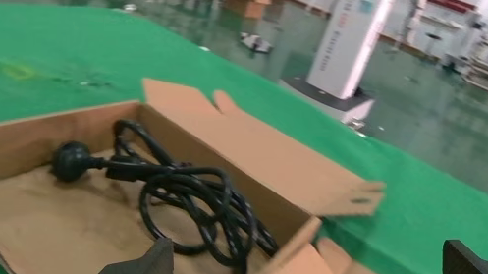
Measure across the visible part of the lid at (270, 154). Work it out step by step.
True span ≈ 30.9 cm
Endpoints: (144, 83), (371, 212)
Span in the image = √((371 − 144)² + (212 − 83)²) = 261 px
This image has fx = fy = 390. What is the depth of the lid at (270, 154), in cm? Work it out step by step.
Depth = focal length × true span / span in the image = 390 × 30.9 / 261 = 46.2 cm
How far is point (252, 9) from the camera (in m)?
5.657
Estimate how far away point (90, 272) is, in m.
0.281
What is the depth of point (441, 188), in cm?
60.7
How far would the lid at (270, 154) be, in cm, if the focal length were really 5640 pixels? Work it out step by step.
Depth = focal length × true span / span in the image = 5640 × 30.9 / 261 = 667.7 cm
